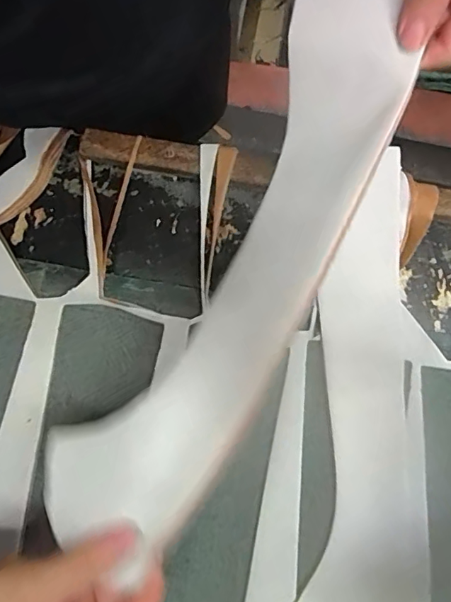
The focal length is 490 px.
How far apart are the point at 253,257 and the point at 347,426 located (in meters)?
0.197

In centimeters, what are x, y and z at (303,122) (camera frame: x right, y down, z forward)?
(5.2, -12.0, 31.3)

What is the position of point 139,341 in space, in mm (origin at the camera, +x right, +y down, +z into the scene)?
(-75, 31, 457)

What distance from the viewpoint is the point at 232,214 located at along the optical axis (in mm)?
484

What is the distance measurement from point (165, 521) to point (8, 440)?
0.590 feet

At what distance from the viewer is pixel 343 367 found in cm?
44.9

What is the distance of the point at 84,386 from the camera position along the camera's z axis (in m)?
0.457

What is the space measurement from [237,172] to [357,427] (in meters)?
0.253

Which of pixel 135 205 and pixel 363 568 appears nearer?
pixel 363 568

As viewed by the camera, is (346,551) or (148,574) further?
(346,551)

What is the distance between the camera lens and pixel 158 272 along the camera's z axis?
1.582 feet

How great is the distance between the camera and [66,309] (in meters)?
0.457

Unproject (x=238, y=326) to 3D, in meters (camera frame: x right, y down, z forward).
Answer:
(0.008, 0.013, 0.320)

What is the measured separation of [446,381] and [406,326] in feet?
0.186

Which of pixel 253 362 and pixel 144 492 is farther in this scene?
pixel 144 492

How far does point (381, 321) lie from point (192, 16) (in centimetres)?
31.1

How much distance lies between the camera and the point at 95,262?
0.457 m

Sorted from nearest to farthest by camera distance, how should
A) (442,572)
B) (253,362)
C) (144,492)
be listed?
1. (253,362)
2. (144,492)
3. (442,572)

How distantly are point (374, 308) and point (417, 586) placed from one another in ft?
0.709

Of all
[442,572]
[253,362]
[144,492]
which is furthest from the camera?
[442,572]

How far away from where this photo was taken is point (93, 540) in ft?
1.150

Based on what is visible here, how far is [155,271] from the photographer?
0.484 meters

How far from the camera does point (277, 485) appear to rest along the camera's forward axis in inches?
17.73
